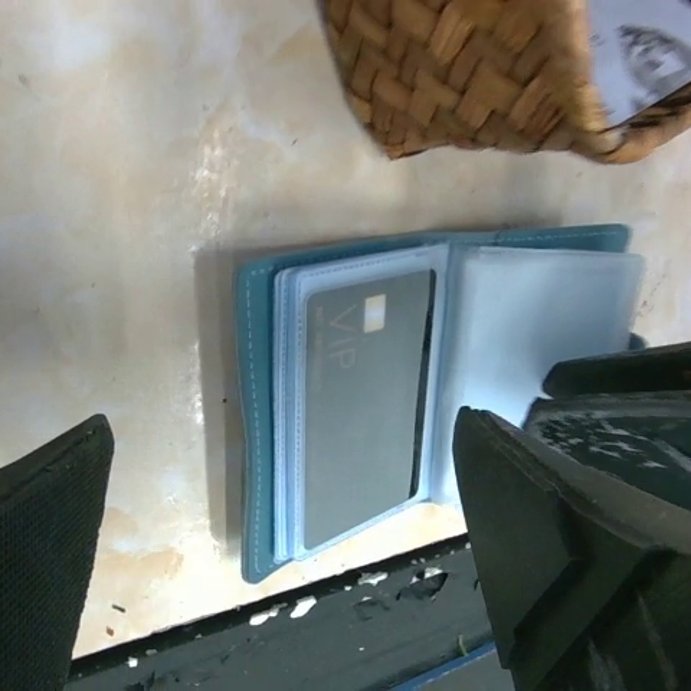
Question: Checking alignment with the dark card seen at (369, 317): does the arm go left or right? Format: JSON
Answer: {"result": "right"}

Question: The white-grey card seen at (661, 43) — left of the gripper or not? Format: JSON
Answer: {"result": false}

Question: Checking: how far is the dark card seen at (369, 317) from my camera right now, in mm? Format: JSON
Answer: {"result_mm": 190}

